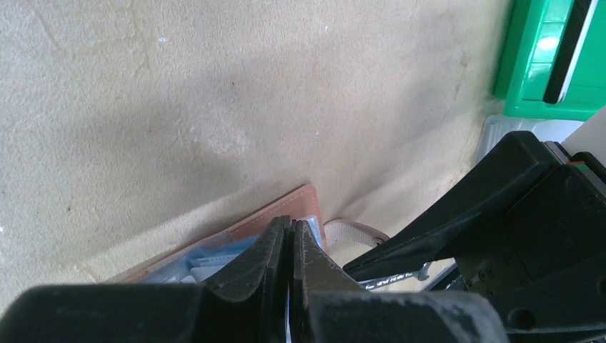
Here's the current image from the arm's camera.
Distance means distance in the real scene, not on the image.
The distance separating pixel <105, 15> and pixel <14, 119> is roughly 1.9 in.
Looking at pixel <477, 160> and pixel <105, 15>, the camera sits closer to pixel <105, 15>.
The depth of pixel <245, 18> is 5.4 in.
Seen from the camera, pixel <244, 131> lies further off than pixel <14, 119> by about 2.1 in.
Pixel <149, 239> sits 5.8 in from the camera.
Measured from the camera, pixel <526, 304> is 4.9 in away.
